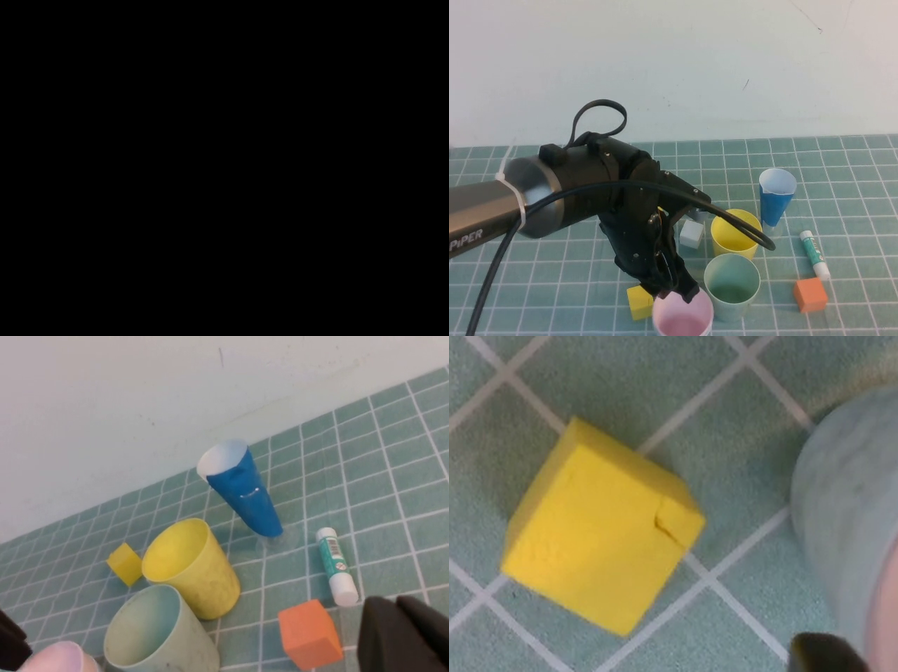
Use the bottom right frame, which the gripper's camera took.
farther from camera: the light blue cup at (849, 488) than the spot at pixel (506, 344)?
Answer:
no
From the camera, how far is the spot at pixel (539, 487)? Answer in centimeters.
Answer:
about 20.6cm
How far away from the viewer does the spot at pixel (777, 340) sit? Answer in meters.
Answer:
about 0.222m
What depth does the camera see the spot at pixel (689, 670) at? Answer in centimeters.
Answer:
about 24.5cm
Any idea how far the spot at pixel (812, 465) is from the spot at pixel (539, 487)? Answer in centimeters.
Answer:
about 6.6cm
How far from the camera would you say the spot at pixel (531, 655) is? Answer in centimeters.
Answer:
about 23.8cm
